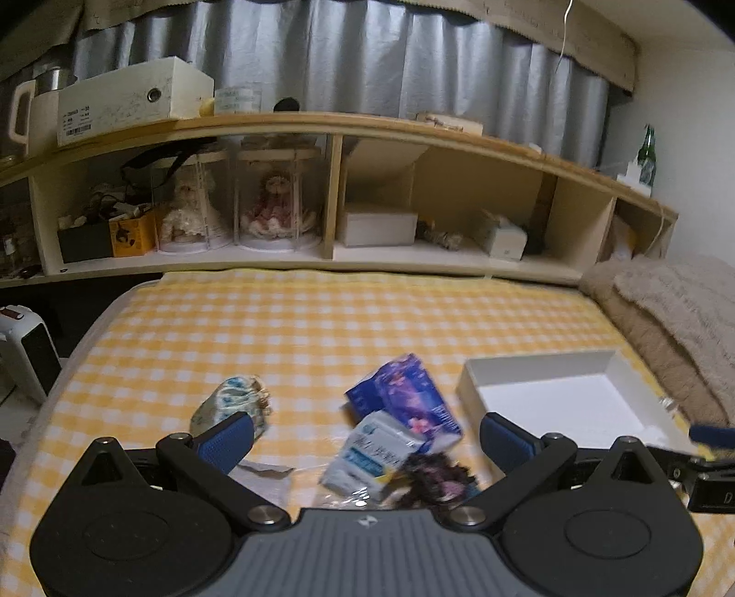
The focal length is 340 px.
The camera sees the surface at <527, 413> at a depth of 429 millimeters.
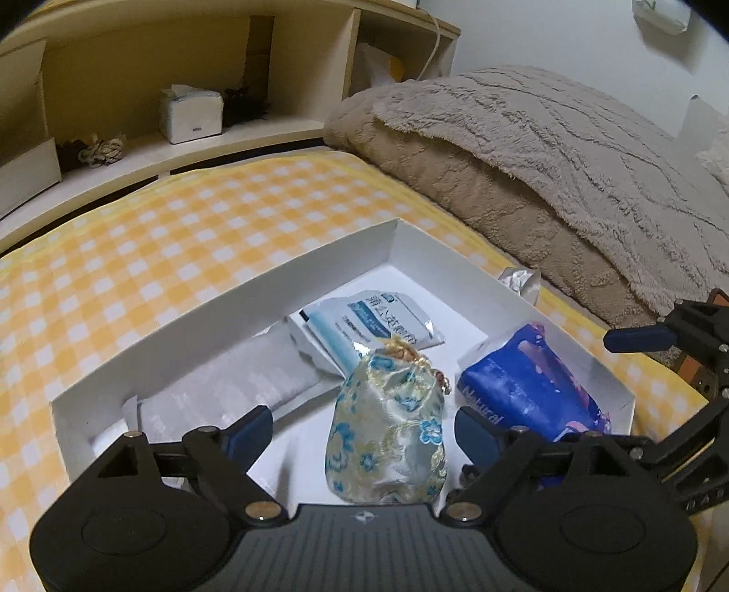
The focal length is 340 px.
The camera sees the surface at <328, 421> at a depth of 214 millimeters.
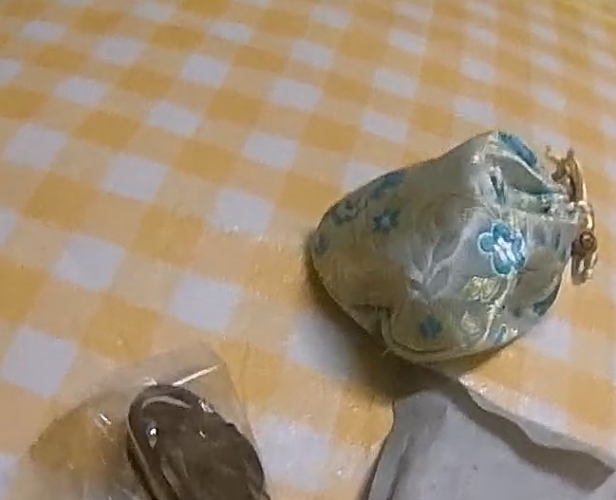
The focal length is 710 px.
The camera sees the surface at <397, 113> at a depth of 315 millimeters.
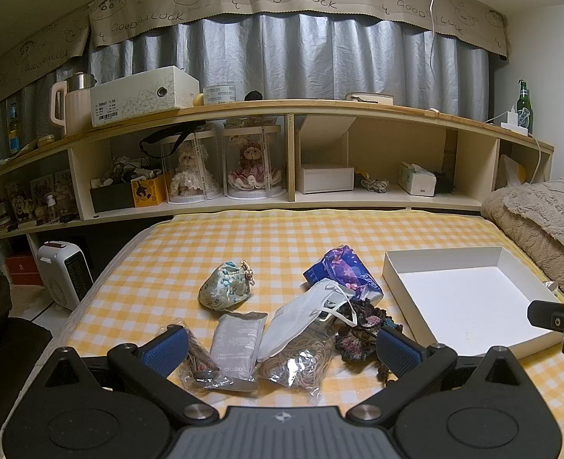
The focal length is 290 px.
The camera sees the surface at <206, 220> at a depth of 748 millimeters.
